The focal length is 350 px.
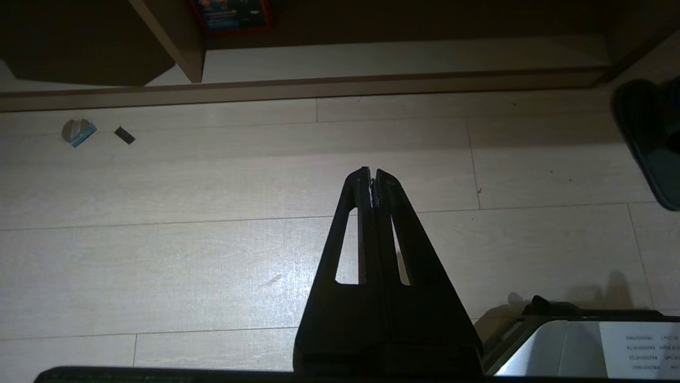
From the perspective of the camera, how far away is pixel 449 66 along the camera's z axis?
651mm

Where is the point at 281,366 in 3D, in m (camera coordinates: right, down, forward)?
(-0.103, 0.296, 0.588)

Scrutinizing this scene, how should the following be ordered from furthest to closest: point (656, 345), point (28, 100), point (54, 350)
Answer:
point (28, 100)
point (54, 350)
point (656, 345)

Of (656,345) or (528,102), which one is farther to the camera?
(528,102)

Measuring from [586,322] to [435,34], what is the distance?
0.54 meters

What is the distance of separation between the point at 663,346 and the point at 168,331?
2.300 ft

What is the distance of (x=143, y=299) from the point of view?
2.041ft

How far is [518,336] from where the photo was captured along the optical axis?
384 mm

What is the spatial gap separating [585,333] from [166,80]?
752mm

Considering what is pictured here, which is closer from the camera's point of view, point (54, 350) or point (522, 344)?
point (522, 344)

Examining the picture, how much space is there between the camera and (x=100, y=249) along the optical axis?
64.6 centimetres

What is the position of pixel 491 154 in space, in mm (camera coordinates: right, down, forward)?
(297, -77, 685)

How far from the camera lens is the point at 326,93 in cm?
70.2

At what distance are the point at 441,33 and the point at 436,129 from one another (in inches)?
7.15

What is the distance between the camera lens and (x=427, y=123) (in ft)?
2.30

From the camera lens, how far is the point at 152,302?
2.035ft

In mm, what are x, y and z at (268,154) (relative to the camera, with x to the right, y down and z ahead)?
(-146, -77, 689)

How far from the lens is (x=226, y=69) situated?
2.147ft

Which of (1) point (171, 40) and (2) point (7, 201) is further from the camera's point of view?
(2) point (7, 201)

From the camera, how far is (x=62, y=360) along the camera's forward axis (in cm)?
59.3

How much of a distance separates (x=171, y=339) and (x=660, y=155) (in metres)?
0.98

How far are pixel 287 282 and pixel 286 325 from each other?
2.92 inches

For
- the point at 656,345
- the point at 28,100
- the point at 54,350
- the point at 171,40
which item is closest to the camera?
the point at 656,345
